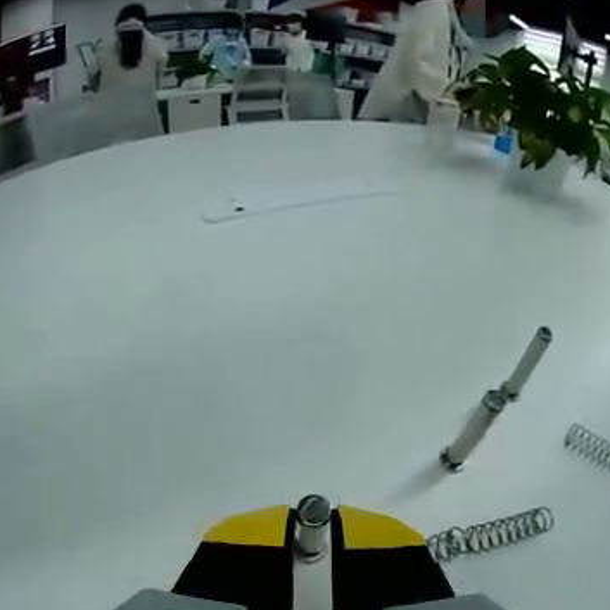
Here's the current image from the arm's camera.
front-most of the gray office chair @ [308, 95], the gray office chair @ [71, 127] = the gray office chair @ [71, 127]
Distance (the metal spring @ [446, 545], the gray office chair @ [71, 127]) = 122.8 cm
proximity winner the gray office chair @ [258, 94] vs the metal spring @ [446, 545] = the metal spring
